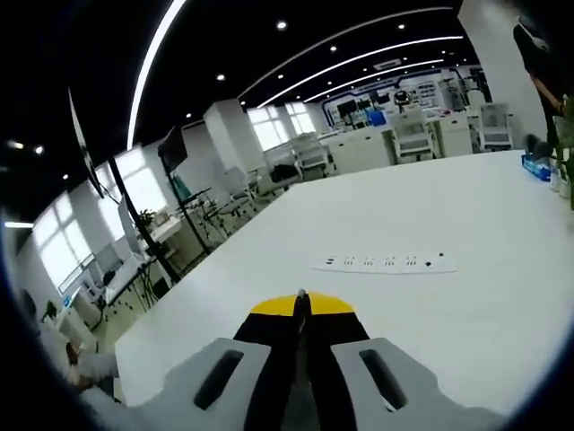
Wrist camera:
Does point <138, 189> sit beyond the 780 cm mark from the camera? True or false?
False
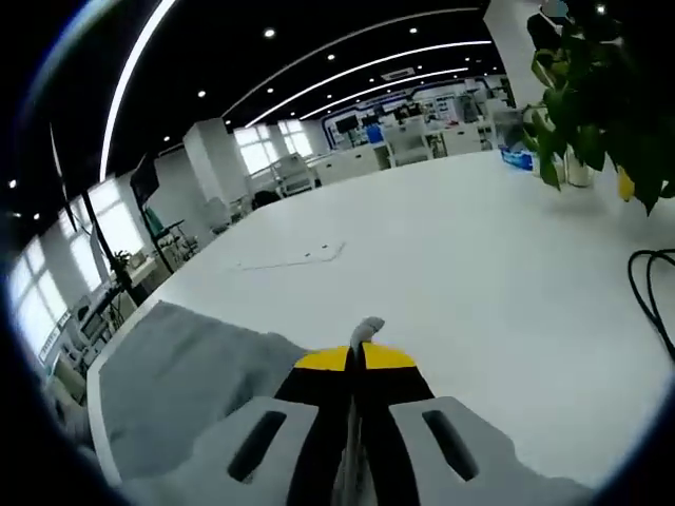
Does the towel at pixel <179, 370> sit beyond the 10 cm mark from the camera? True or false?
True
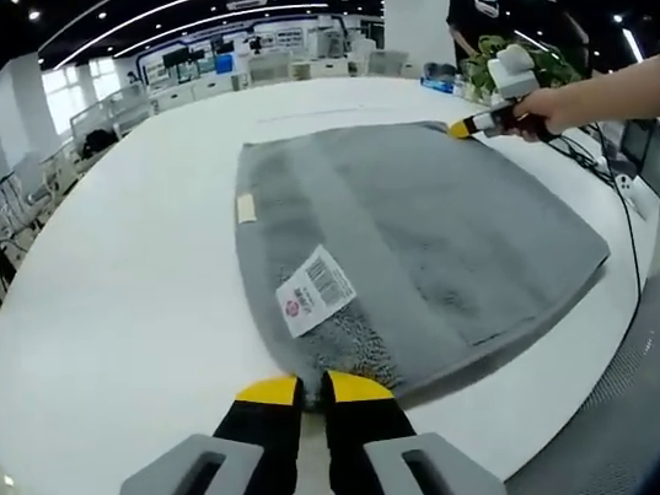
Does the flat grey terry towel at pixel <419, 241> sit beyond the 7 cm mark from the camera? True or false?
True
